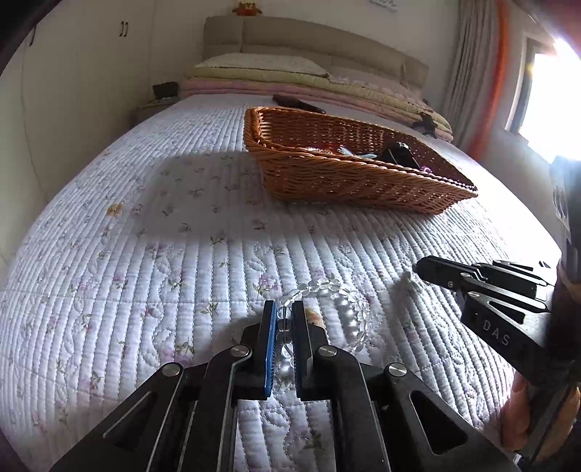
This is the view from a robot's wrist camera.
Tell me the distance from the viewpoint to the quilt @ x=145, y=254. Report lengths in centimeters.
Roughly 14.5 cm
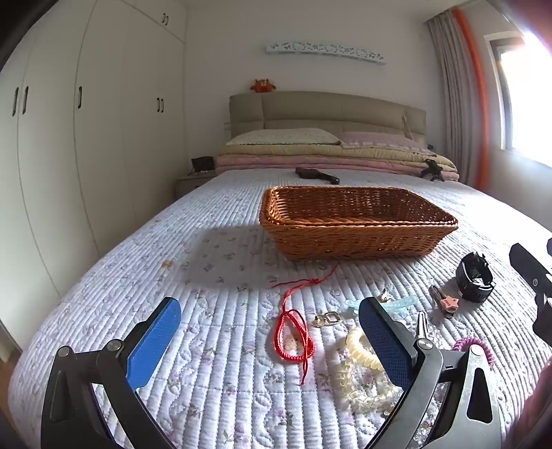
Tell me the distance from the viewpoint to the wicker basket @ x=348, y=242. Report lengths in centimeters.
Roughly 24.2 cm
